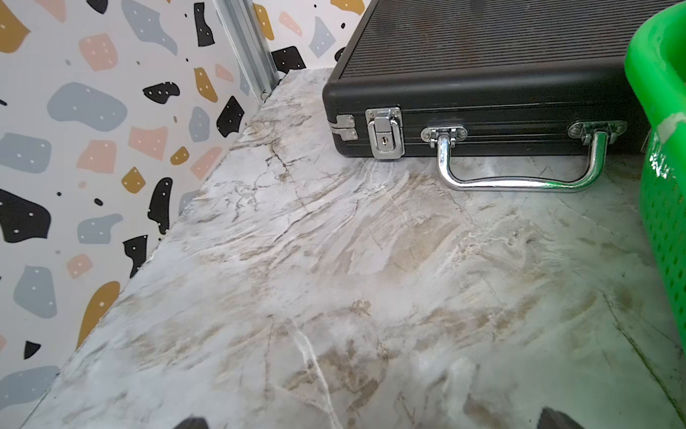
the surface at x=649, y=52 depth from viewpoint: 14.6 cm.
range to the surface at x=446, y=226: 23.5 cm.
distance between the surface at x=562, y=165 and the surface at x=649, y=52: 10.7 cm.
Euclidean the surface at x=576, y=307–the surface at x=180, y=120: 40.0 cm.
camera range to the surface at x=180, y=120: 39.3 cm.
camera range to the surface at x=545, y=274: 19.1 cm.
depth to the surface at x=576, y=307: 17.4 cm.
